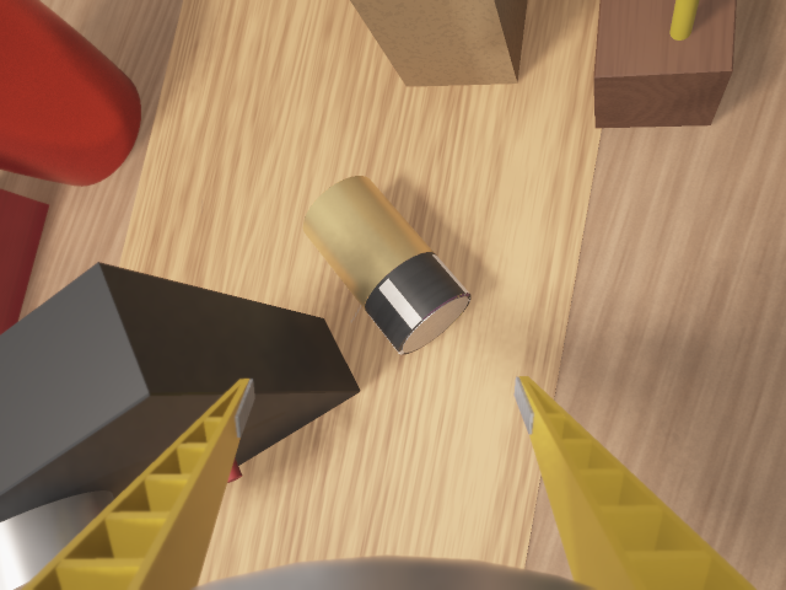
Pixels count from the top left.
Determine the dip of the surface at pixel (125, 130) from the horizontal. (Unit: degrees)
81
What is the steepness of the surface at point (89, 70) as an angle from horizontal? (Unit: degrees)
84
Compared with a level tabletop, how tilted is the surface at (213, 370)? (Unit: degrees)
90
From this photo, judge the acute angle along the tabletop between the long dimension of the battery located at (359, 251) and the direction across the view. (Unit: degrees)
51
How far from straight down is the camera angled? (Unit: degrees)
21
